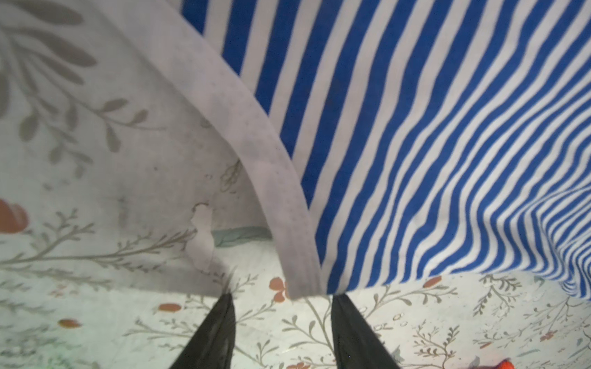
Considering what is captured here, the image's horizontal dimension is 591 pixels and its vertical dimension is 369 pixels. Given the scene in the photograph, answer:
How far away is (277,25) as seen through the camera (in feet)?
0.176

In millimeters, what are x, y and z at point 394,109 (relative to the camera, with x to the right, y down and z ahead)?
(30, -21, 70)

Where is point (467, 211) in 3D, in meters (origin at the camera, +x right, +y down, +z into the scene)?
(0.071, 0.011, 0.100)

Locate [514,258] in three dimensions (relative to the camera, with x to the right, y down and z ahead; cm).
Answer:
(9.9, 3.1, 11.1)

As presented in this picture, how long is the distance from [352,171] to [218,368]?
2.89 inches

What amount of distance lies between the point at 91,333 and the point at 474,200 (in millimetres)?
165

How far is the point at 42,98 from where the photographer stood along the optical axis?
5.0cm

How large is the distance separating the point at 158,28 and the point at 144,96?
0.050 feet

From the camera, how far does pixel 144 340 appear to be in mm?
103

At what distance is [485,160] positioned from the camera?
9.1 centimetres

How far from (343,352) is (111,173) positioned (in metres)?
0.089

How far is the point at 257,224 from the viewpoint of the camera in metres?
0.083

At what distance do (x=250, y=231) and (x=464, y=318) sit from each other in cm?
17.2

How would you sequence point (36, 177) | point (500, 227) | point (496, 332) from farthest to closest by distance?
point (496, 332) > point (500, 227) > point (36, 177)

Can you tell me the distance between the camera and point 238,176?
0.072 metres

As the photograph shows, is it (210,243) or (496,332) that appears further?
(496,332)

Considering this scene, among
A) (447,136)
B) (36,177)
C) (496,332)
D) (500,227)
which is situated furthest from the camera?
(496,332)

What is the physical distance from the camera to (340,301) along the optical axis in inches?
3.25

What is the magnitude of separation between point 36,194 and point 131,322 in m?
0.061

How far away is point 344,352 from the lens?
0.267ft

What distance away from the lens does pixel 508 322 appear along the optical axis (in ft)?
0.618

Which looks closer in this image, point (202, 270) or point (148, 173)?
point (148, 173)
